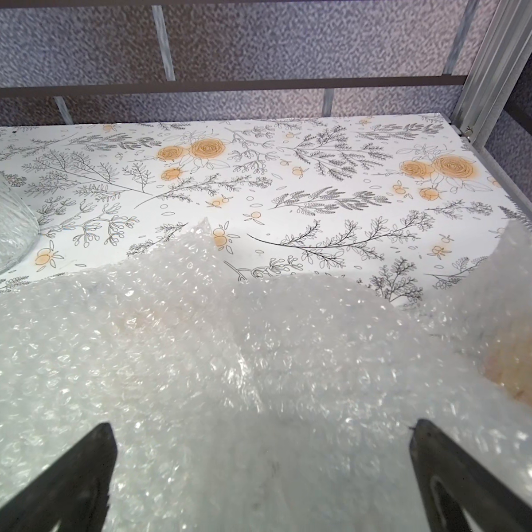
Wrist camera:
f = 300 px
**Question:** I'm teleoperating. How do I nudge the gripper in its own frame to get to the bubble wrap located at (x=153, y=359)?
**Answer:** 6.6 cm to the left / 3.9 cm down / 7.6 cm forward

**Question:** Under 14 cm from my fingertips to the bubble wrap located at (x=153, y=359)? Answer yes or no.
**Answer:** Yes

